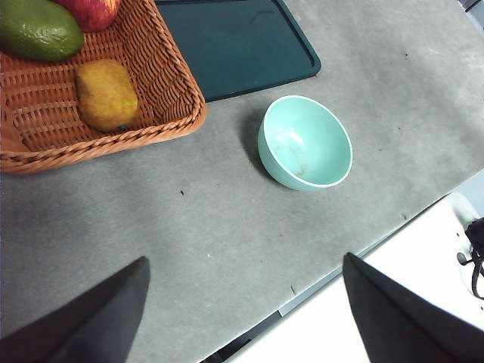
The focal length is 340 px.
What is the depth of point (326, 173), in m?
0.428
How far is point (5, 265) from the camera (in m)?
0.280
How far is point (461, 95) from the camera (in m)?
0.705
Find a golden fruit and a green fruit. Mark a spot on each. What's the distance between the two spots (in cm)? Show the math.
Golden fruit: at (107, 94), depth ≈ 32.3 cm
Green fruit: at (38, 31), depth ≈ 31.1 cm
Offset in the image plane ≈ 7.9 cm
Depth offset = 32.3 − 31.1 = 1.2 cm
Total distance = √(offset in the image plane² + depth offset²) = √(7.9² + 1.2²) = 8.0 cm
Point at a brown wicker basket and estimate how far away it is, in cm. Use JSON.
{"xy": [162, 72], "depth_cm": 36.4}
